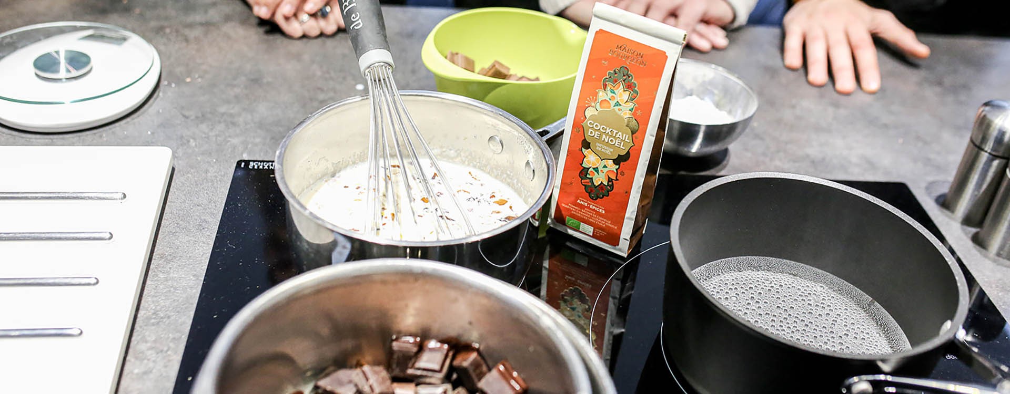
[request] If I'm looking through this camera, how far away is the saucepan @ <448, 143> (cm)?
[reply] Approximately 83.9cm.
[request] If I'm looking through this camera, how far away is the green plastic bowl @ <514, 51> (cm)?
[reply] Approximately 100.2cm.
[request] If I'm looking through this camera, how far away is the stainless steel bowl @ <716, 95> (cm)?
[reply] Approximately 95.3cm.
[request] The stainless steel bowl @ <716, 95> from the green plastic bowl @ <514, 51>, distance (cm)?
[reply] They're about 20.0cm apart.
